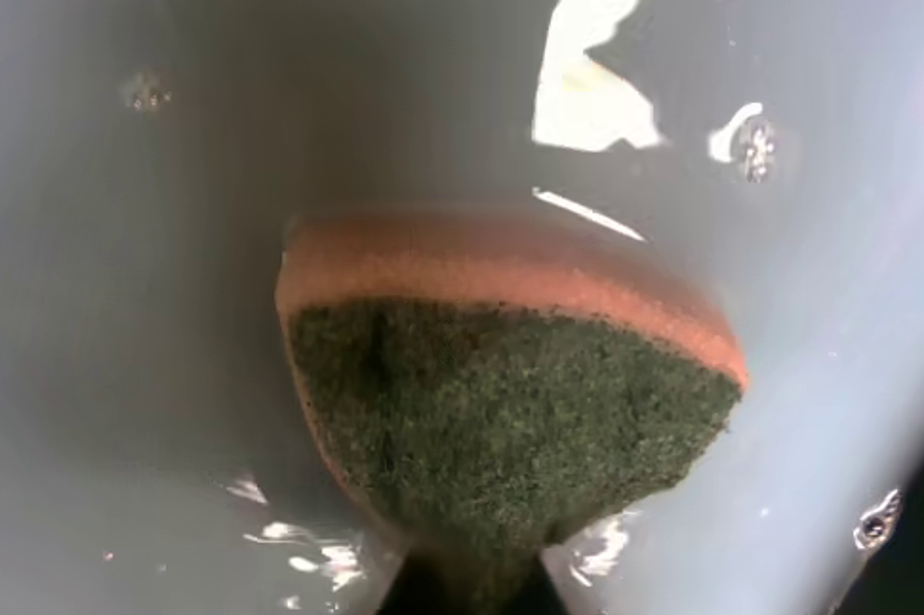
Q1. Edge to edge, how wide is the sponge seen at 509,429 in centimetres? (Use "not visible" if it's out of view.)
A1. 5.2 cm

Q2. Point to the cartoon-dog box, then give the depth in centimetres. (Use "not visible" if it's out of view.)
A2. not visible

